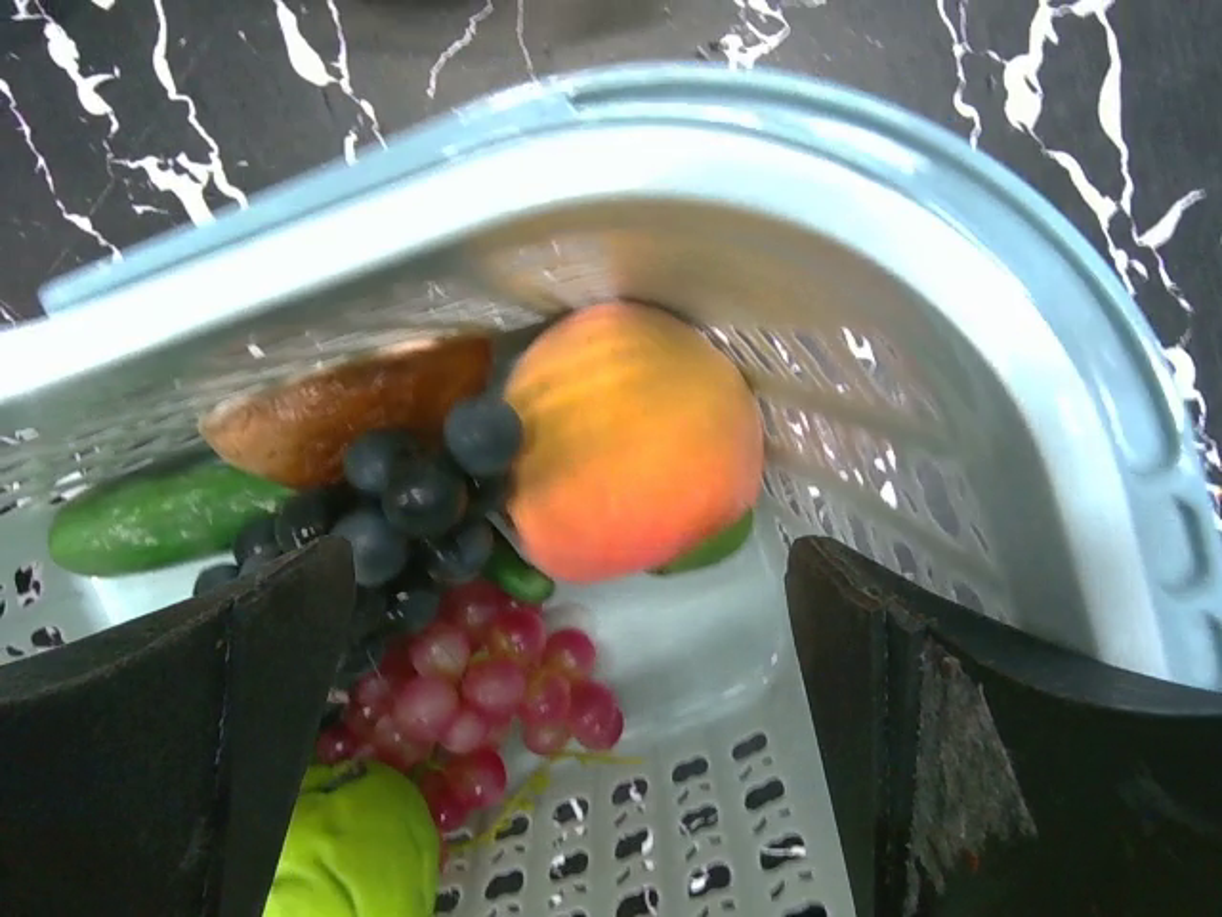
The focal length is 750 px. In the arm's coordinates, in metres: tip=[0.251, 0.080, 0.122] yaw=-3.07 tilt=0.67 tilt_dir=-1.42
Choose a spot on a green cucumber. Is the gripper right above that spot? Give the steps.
Green cucumber: at (138, 524)
Spot straight below the gripper: (583, 505)
Error right in the picture ≈ -0.131 m
Error up in the picture ≈ -0.015 m
Picture right, in the arm's axes = (cos(yaw), sin(yaw)) = (cos(-3.07), sin(-3.07)) = (-0.997, -0.072)
Picture up, in the arm's axes = (-sin(yaw), cos(yaw)) = (0.072, -0.997)
Move = error right × picture right + error up × picture up = -0.131 × (-0.997, -0.072) + (-0.015) × (0.072, -0.997) = (0.130, 0.024) m
Goal = tip + move = (0.251, 0.080) + (0.130, 0.024) = (0.381, 0.104) m
Distance to move = √(0.130² + 0.024²) = 0.132 m
Lined up (within 0.02 m)? 0.132 ≥ 0.02, so no
